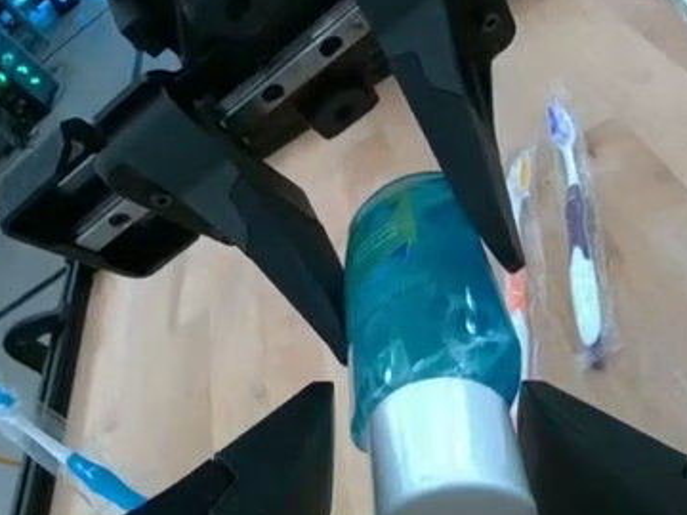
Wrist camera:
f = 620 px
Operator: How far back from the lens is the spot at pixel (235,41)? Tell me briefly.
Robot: Close to 16.5 cm.
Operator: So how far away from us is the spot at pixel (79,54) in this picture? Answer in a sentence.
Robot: I'd estimate 477.5 cm.
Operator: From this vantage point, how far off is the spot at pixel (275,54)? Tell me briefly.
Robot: 17.1 cm, roughly.
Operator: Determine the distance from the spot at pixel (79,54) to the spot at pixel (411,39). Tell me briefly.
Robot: 525.9 cm
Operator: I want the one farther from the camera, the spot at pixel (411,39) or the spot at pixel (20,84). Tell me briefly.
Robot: Looks like the spot at pixel (20,84).
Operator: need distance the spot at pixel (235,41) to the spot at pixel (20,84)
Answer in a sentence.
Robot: The distance is about 484.7 cm.
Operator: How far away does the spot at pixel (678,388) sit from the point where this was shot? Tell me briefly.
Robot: Maybe 26.4 cm.
